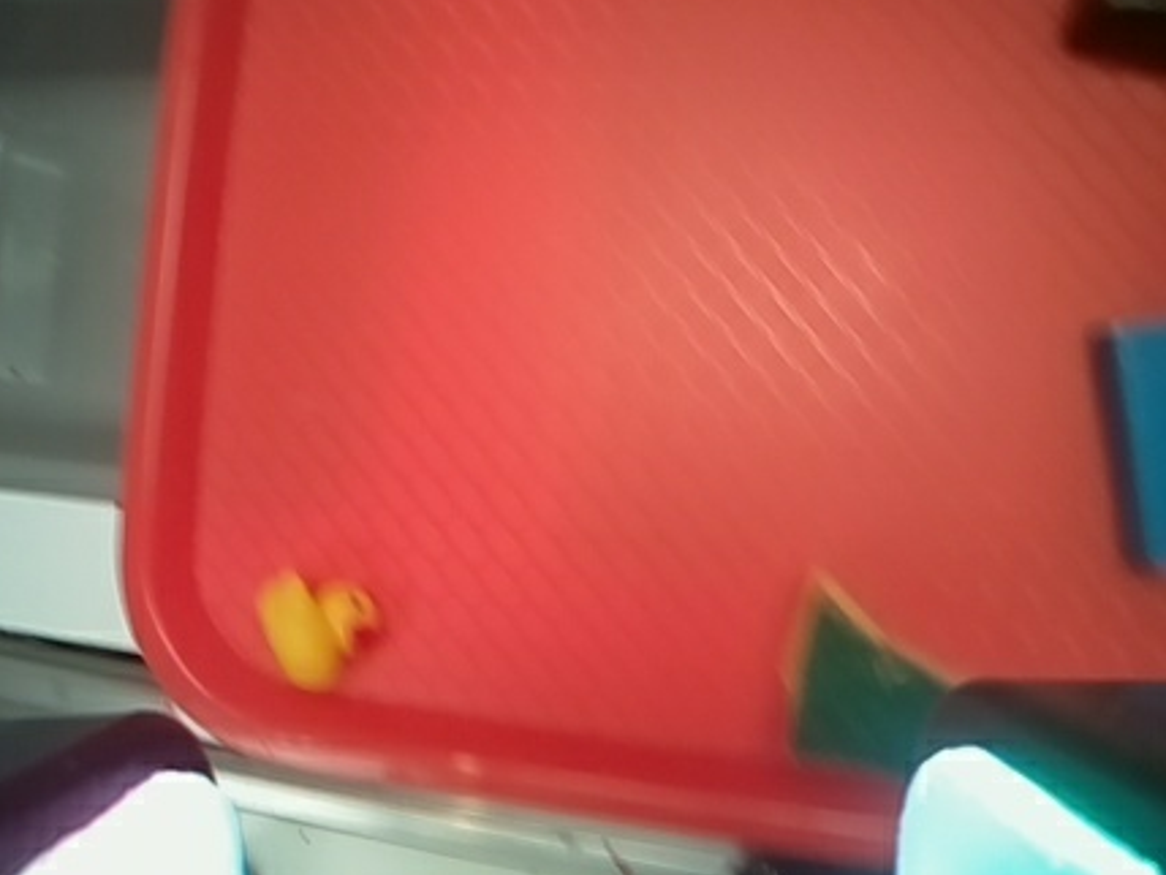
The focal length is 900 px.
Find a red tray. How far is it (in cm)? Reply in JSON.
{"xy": [653, 205], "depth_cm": 26.1}
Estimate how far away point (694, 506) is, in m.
0.26
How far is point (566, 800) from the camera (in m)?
0.24
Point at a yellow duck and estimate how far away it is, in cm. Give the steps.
Pixel: (316, 626)
Opposite edges: (262, 590), (351, 653)
Size in the image = √((351 - 262)² + (653 - 590)²) = 109 px
True size ≈ 3.1 cm
Distance = focal length × true size / size in the image = 900 × 3.1 / 109 = 25.6 cm
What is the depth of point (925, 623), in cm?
24.6
